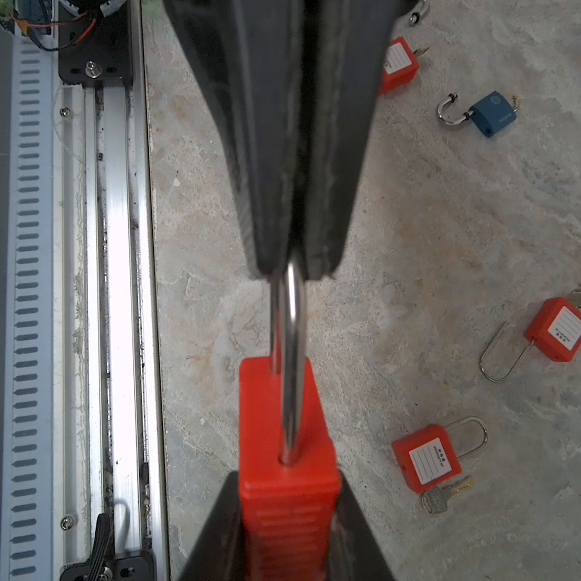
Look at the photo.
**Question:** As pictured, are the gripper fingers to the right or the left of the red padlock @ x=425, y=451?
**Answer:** left

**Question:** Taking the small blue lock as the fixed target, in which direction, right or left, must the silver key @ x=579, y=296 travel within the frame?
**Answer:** left

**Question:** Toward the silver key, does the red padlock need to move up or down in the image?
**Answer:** up

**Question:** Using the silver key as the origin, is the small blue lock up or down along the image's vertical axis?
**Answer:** up

